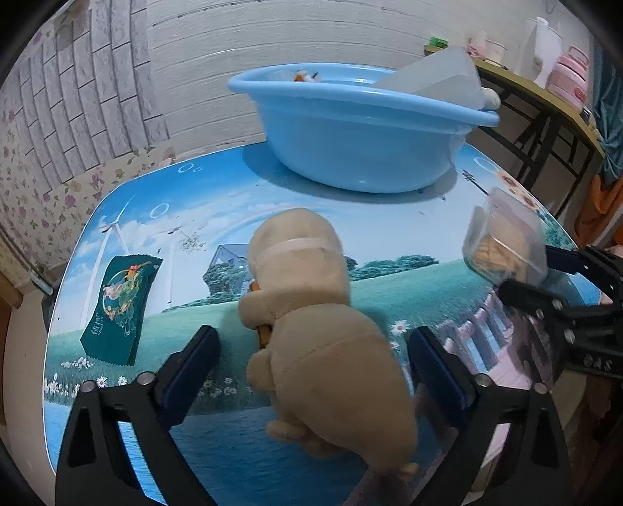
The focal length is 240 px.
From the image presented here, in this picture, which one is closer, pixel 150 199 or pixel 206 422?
pixel 206 422

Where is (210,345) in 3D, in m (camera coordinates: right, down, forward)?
(-0.048, 0.039, 0.099)

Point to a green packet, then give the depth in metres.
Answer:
(121,308), 0.112 metres

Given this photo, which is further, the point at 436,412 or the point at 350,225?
the point at 350,225

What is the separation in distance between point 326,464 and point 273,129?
0.21m

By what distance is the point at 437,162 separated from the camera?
15.9cm

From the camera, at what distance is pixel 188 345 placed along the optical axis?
8.6cm

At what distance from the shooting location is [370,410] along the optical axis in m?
0.06

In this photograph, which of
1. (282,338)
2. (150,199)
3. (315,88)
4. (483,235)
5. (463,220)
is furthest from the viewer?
(150,199)

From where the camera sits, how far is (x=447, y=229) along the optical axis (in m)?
0.17

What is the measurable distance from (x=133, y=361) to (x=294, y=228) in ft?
0.39

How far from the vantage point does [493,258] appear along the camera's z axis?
131 mm

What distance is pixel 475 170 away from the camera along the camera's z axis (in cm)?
25.0

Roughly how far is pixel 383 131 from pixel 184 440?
0.660 feet

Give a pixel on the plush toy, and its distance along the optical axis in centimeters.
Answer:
(315, 327), 7.5 centimeters

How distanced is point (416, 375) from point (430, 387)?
0.077 ft

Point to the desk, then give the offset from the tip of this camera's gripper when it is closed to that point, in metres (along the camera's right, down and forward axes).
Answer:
(409, 280), offset (0.059, -0.022, 0.008)

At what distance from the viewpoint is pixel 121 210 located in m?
0.19

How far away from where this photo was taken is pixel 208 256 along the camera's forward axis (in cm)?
15.1

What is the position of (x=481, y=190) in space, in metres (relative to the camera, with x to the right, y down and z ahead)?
(0.193, -0.081, 0.217)
